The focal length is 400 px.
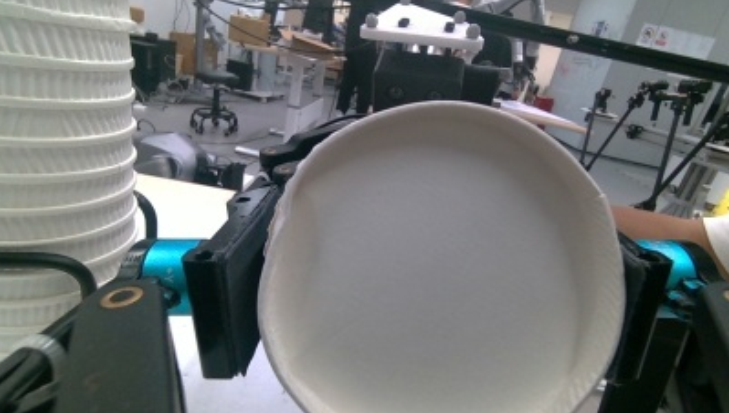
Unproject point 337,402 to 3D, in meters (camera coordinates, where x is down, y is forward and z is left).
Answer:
(0.039, 0.078, 0.005)

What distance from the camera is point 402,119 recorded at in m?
0.083

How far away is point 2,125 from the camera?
148mm

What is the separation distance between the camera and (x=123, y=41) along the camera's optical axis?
17.2 cm

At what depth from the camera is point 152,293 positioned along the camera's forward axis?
0.067 metres

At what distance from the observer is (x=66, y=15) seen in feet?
0.478

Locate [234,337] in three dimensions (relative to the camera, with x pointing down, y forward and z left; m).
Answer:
(0.025, 0.077, 0.025)

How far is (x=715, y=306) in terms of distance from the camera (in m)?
0.062

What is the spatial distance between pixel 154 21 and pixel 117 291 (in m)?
4.543

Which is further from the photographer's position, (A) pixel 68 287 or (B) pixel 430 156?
(A) pixel 68 287

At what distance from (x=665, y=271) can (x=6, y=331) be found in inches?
9.58

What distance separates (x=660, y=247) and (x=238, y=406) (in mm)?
262

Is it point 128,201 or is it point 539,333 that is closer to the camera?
point 539,333

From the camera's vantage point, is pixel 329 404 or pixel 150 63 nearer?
pixel 329 404

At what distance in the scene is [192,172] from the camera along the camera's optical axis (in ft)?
6.184

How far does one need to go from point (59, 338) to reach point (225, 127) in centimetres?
343.7

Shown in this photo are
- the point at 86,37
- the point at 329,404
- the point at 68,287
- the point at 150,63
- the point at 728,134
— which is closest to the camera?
the point at 329,404

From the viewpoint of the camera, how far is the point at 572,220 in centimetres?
8.1

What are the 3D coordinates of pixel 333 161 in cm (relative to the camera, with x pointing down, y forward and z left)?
(-0.9, 8.4, 0.7)

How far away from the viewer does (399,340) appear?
80 mm

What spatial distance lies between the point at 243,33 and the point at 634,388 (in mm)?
2697

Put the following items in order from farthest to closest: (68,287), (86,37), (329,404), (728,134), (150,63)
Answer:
(150,63)
(728,134)
(68,287)
(86,37)
(329,404)
